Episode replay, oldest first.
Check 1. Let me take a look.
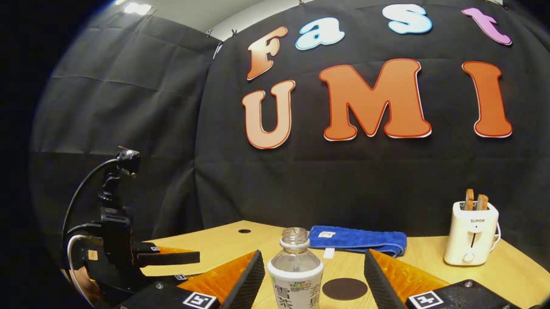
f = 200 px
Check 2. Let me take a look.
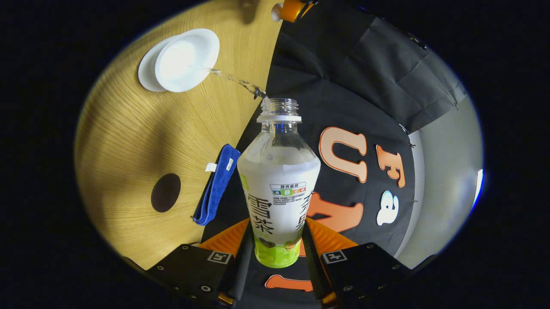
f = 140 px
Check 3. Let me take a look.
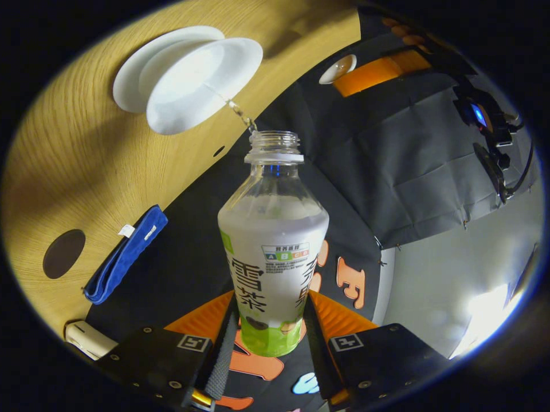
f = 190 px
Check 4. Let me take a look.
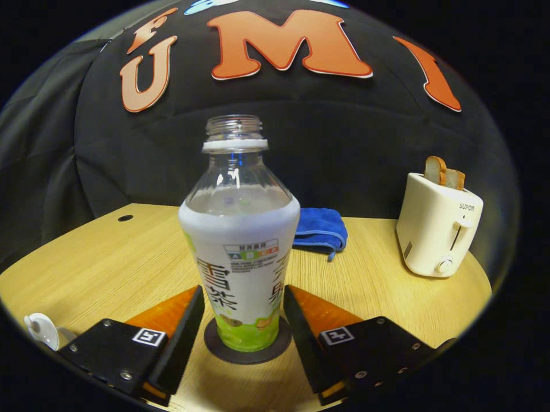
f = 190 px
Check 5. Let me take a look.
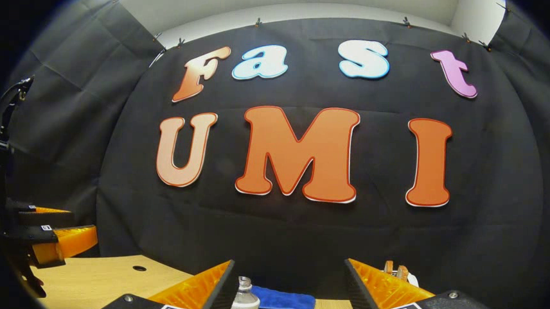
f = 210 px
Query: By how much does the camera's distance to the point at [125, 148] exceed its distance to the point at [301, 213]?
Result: 24.4cm
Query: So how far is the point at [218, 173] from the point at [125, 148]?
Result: 52.4cm
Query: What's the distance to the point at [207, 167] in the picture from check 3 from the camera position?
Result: 64.5cm
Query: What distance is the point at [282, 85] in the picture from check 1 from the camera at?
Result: 71.6cm
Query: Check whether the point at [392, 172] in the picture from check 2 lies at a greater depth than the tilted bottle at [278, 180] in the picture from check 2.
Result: yes
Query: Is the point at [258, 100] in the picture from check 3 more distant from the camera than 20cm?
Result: yes
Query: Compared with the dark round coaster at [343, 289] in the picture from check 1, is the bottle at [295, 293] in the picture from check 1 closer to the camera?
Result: yes
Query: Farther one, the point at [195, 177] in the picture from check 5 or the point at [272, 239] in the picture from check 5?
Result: the point at [195, 177] in the picture from check 5
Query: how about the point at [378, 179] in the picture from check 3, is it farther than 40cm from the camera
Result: yes
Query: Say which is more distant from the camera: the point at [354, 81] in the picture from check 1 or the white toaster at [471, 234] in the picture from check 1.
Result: the point at [354, 81] in the picture from check 1
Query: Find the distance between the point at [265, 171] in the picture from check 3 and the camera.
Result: 9.0cm
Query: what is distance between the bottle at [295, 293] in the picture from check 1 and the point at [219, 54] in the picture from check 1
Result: 138.4cm
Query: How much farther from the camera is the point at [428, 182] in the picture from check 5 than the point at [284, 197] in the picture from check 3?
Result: 32.7cm
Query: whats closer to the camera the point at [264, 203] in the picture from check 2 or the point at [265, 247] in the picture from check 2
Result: the point at [264, 203] in the picture from check 2
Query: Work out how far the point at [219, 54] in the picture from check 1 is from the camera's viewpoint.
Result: 110.8cm
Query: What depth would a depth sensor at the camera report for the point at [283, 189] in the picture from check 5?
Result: 51.5cm
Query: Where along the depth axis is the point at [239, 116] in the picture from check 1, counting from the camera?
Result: 85.3cm
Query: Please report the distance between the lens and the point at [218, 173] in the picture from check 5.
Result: 59.5cm
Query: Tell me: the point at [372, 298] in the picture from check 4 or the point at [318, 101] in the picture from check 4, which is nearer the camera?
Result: the point at [372, 298] in the picture from check 4
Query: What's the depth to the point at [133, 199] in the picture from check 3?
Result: 27.2cm
